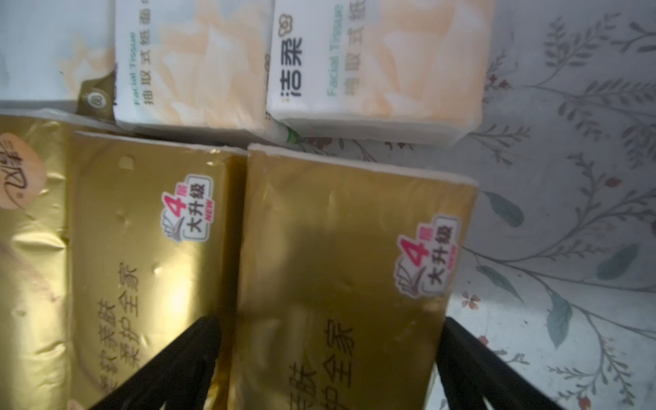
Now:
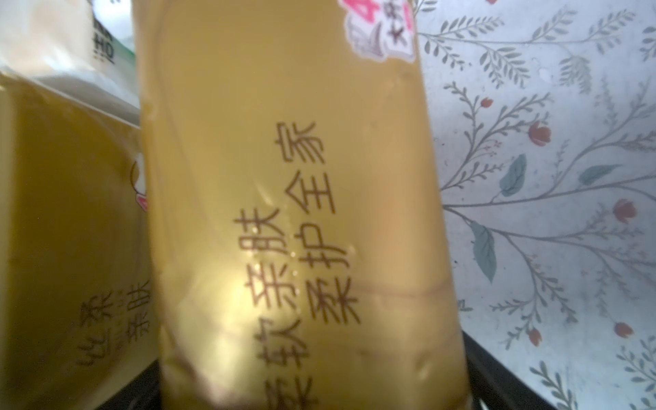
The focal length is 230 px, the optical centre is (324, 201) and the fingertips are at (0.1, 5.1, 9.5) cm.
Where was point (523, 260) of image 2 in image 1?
[597, 340]
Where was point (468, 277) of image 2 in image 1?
[534, 338]
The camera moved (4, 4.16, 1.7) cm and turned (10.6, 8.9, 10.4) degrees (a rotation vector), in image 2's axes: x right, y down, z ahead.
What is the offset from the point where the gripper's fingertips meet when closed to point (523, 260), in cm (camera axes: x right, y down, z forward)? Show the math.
Match in image 1: (597, 340)
Lens distortion: small, but non-square pixels can throw off triangulation
Depth by eye ≈ 12.3 cm
Right of the camera ≈ 10.7 cm
Down from the camera ≈ 3.0 cm
From the fingertips = (right, down, depth) - fingertips = (10.7, 3.0, 12.3) - (0.1, 5.1, 9.5) = (10.6, -2.1, 2.8) cm
Between the fingers? no
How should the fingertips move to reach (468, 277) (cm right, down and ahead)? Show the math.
Match in image 1: (534, 338)
Lens distortion: small
Without the rotation = (534, 338) rotated by (-10.6, -8.9, -10.4) degrees = (518, 340)
Parallax in y = 340 - 277 = 63 px
Pixels from centre = 340 - 201 = 139 px
Depth = (focal length × move down - pixels from centre × move ahead) / parallax = (230 × 4.16 - 139 × 1.7) / 63 = (956.8 - 236.3) / 63 = 720.5 / 63 = 11.4 cm
Right of the camera ≈ 7.2 cm
Down from the camera ≈ 3.6 cm
From the fingertips = (right, down, depth) - fingertips = (7.2, 3.6, 11.4) - (0.1, 5.1, 9.5) = (7.1, -1.5, 1.9) cm
Between the fingers? no
